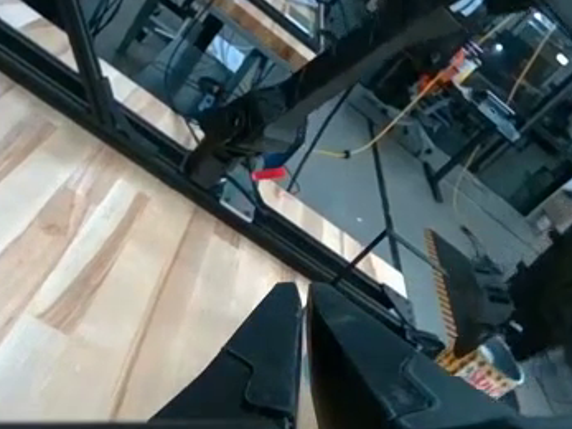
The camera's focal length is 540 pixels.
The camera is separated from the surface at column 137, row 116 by 28.3 inches.
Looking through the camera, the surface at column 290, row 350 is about 3.0 inches away.
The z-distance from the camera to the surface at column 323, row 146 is 147.4 inches.
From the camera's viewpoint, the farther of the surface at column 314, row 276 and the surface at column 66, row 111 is the surface at column 314, row 276.
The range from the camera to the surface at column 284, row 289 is 4.0 inches.
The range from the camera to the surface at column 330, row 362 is 3.2 inches.
